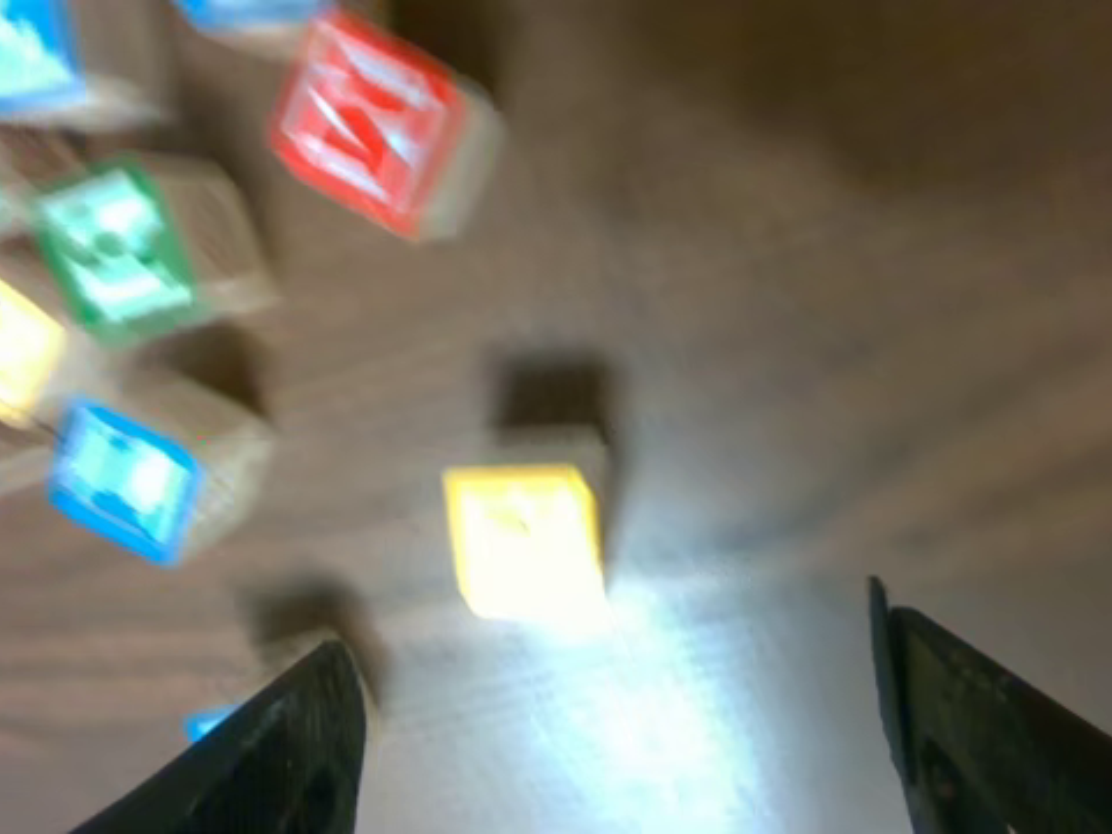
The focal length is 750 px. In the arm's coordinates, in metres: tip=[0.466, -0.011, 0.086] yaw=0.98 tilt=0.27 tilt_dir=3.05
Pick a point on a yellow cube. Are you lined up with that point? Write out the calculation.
Yellow cube: pixel (520, 508)
Spot straight below the gripper: (647, 483)
Error right in the picture: about -0.025 m
Error up in the picture: about 0.003 m
Picture right, in the arm's axes = (cos(yaw), sin(yaw)) = (cos(0.98), sin(0.98)) = (0.557, 0.830)
Picture up, in the arm's axes = (-sin(yaw), cos(yaw)) = (-0.830, 0.557)
Move = error right * picture right + error up * picture up = -0.025 * (0.557, 0.830) + 0.003 * (-0.830, 0.557) = (-0.016, -0.019) m
New position = tip + move = (0.466, -0.011) + (-0.016, -0.019) = (0.450, -0.030) m
Length of the move = sqrt((-0.016)^2 + (-0.019)^2) = 0.025 m
Lined up (within 0.02 m)? 0.025 >= 0.02, so no
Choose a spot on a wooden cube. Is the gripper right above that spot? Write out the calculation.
Wooden cube: pixel (385, 135)
Spot straight below the gripper: (647, 483)
Error right in the picture: about -0.049 m
Error up in the picture: about 0.077 m
Picture right, in the arm's axes = (cos(yaw), sin(yaw)) = (cos(0.98), sin(0.98)) = (0.557, 0.830)
Picture up, in the arm's axes = (-sin(yaw), cos(yaw)) = (-0.830, 0.557)
Move = error right * picture right + error up * picture up = -0.049 * (0.557, 0.830) + 0.077 * (-0.830, 0.557) = (-0.091, 0.002) m
New position = tip + move = (0.466, -0.011) + (-0.091, 0.002) = (0.375, -0.009) m
Length of the move = sqrt((-0.091)^2 + 0.002^2) = 0.091 m
Lined up (within 0.02 m)? 0.091 >= 0.02, so no
